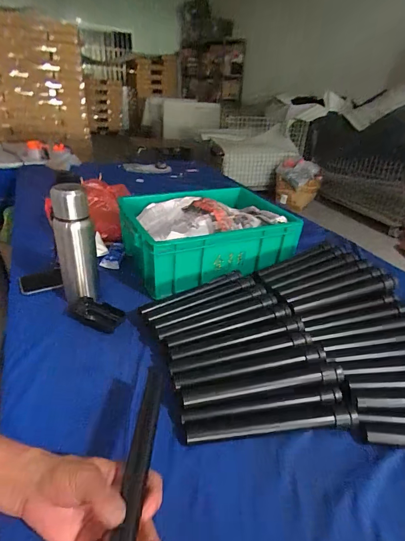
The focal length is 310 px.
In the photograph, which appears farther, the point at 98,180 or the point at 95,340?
the point at 98,180

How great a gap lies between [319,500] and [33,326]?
549 millimetres

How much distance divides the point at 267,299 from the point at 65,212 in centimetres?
41.7

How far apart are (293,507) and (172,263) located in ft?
1.47

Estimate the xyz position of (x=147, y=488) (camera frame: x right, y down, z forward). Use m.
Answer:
(-0.056, 0.220, 0.307)

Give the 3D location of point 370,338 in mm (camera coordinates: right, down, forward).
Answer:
(302, 122, 548)

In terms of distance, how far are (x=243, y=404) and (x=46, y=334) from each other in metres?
0.39

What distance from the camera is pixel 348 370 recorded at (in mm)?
487

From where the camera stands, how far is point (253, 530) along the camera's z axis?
1.122 feet

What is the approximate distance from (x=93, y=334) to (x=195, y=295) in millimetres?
209

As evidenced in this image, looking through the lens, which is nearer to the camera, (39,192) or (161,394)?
(161,394)

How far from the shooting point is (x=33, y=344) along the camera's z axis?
56.3cm

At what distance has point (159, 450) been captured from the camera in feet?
1.30

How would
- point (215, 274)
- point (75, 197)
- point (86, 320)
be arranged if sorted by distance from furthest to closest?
point (215, 274) > point (86, 320) > point (75, 197)

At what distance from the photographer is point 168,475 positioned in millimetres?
381

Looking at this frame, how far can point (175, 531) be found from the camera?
34.7 cm

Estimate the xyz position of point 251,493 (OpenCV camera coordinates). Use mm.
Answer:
(59, 267, 366)

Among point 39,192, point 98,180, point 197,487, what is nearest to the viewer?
point 197,487

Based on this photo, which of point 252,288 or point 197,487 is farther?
point 252,288

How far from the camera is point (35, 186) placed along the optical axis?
4.610 ft

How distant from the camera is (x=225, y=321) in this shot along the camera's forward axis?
0.56 m

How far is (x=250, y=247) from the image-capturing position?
28.30 inches

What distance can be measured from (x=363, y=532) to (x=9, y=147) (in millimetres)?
1988
